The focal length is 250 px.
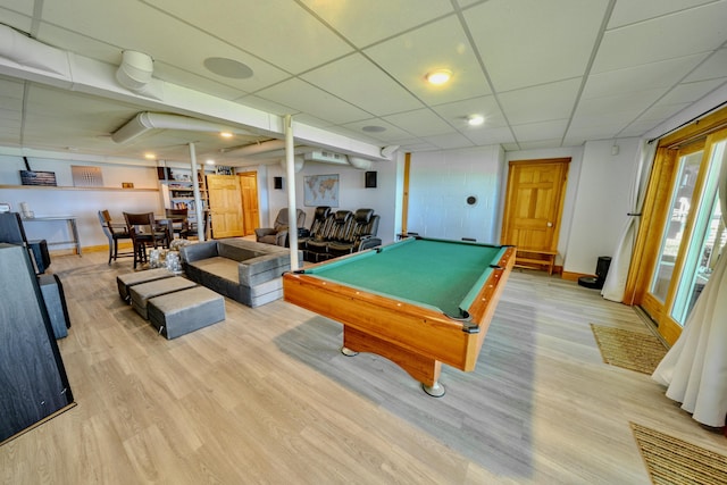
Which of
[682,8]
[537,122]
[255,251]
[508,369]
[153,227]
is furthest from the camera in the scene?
[153,227]

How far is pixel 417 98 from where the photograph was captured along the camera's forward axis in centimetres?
246

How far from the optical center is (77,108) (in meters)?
2.88

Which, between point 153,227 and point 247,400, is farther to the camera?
point 153,227

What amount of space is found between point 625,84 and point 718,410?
7.86 feet

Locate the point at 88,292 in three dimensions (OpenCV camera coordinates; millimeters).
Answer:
(-3999, 726, 3674)

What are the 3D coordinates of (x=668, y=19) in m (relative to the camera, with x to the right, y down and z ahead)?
(1.59, -1.16, 1.32)

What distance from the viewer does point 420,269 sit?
2.37 meters

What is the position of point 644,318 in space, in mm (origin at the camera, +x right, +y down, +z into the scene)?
(3428, 928, 3086)

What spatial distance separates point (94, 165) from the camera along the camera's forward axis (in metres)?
6.22

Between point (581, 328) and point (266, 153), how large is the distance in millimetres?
5932

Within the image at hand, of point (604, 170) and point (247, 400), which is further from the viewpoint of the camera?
point (604, 170)

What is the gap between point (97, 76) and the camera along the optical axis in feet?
6.21

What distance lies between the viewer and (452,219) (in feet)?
16.9

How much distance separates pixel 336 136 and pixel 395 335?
11.3 feet

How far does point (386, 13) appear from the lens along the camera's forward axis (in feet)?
4.36

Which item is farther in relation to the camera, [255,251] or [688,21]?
[255,251]

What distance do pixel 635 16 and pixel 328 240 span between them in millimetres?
4953

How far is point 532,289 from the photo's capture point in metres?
4.02

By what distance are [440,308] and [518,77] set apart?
1920mm

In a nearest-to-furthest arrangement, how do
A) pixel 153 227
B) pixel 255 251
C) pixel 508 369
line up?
pixel 508 369, pixel 255 251, pixel 153 227

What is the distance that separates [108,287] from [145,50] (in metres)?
3.79

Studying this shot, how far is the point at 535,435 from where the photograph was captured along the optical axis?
1.56m
